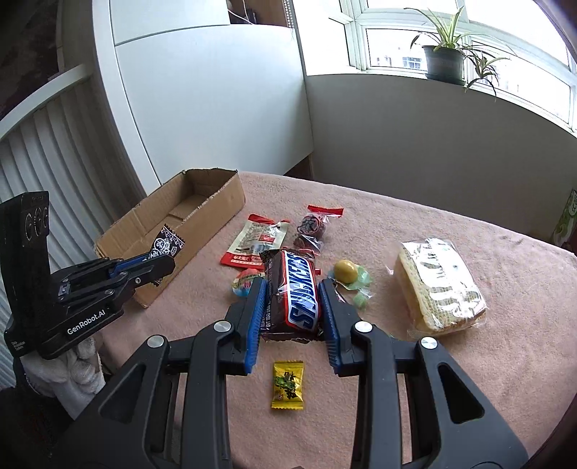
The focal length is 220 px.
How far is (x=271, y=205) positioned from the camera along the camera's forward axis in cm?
38.5

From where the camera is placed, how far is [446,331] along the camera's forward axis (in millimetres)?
148

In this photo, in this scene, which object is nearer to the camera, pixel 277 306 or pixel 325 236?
pixel 277 306

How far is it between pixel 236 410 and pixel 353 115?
0.832 meters

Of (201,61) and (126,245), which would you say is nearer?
(126,245)

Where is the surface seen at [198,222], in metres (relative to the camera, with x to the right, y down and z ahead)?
(-0.130, -0.007, 0.300)

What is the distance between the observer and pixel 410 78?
0.499 meters

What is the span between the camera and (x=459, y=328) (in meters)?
0.146

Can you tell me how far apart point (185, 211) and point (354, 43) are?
1.408m

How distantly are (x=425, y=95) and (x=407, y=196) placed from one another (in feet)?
1.266

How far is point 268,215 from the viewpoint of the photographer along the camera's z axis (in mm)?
367

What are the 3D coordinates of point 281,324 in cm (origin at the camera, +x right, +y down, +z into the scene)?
(-0.3, 4.0, 8.6)

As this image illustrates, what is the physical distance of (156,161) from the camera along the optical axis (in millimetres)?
379

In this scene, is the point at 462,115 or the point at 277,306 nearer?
the point at 277,306

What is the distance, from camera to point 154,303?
0.817 feet

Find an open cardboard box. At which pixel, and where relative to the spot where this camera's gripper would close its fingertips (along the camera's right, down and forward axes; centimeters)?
(202, 217), offset (-12.6, -5.2, 17.3)

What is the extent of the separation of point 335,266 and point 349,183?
2.308ft

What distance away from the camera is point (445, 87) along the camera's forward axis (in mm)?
445
